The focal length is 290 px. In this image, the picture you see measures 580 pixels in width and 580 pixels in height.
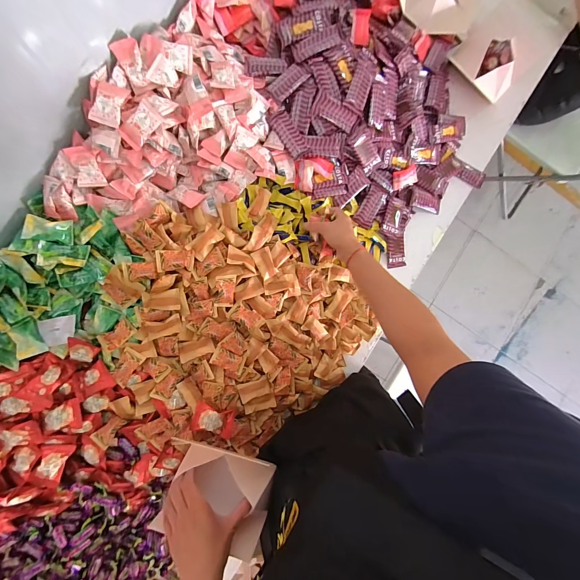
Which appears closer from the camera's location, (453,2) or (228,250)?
(228,250)

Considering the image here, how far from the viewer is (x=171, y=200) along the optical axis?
0.547 metres

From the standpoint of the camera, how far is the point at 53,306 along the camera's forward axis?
0.507 m

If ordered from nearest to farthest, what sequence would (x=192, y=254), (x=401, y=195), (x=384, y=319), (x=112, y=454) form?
(x=384, y=319) < (x=192, y=254) < (x=112, y=454) < (x=401, y=195)

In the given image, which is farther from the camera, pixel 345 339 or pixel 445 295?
pixel 445 295

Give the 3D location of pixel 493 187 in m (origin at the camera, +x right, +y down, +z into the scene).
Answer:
(1.108, -0.560, 1.576)

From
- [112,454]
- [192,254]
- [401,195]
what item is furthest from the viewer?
[401,195]

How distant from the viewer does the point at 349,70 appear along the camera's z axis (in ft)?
1.816

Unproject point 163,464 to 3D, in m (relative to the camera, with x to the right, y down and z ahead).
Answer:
(-0.243, 0.335, 0.554)

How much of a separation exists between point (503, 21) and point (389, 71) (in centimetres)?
37.5

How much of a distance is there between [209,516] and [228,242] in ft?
1.383

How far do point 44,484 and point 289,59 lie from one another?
0.931 m

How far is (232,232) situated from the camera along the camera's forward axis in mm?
540

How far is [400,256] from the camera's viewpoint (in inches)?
27.12

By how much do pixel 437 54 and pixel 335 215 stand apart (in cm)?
51.1

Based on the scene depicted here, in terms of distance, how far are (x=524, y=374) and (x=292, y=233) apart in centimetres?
167.3

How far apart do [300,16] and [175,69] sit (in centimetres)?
27.3

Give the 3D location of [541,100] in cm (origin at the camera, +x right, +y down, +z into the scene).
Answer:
(89.2, -67.3, 102.7)

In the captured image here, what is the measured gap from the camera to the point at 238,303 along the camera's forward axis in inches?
22.12

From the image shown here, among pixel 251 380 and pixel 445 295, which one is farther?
pixel 445 295

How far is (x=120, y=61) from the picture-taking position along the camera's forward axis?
0.464 m

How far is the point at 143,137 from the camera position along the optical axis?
18.70 inches

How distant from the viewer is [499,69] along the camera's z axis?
696mm
